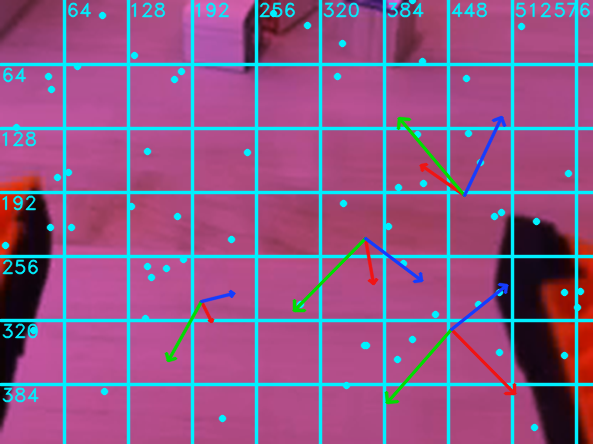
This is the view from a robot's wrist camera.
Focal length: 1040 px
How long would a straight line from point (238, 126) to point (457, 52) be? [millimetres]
Looks like 121mm.

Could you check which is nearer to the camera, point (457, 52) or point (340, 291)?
Point (340, 291).

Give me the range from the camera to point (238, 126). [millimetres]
I'd estimate 462mm.

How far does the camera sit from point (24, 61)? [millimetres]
496mm.

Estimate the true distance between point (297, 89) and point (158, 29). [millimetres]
85mm

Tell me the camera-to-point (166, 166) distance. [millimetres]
Somewhere near 441mm.

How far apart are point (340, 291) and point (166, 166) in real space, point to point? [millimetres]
About 100mm.

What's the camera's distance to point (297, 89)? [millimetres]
Approximately 483mm.

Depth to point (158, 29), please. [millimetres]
Roughly 517mm.

